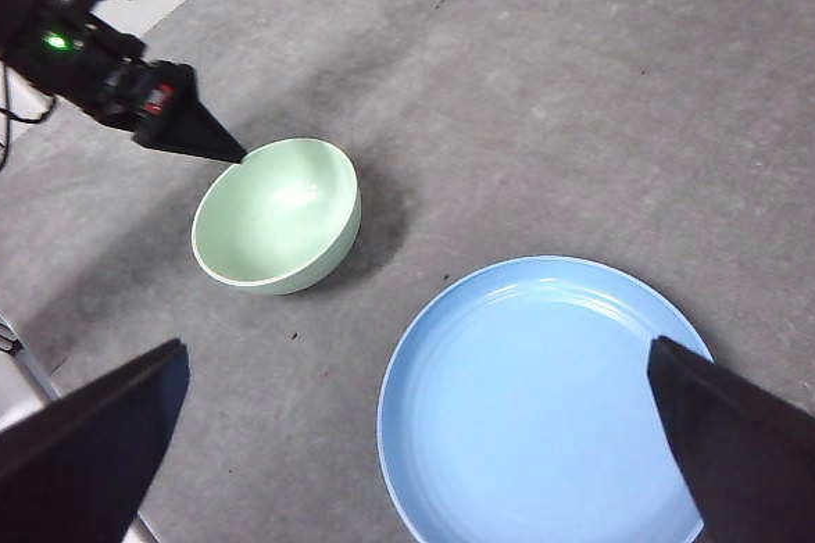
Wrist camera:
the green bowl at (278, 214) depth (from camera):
0.541 metres
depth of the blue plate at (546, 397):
0.386 metres
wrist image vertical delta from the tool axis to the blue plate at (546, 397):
0.177 metres down
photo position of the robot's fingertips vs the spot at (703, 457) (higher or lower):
Higher
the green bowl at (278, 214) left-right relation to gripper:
Left
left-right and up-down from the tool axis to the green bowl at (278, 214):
0.121 metres left, then 0.129 metres down
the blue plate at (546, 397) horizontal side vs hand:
Right
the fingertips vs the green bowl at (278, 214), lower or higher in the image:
Lower
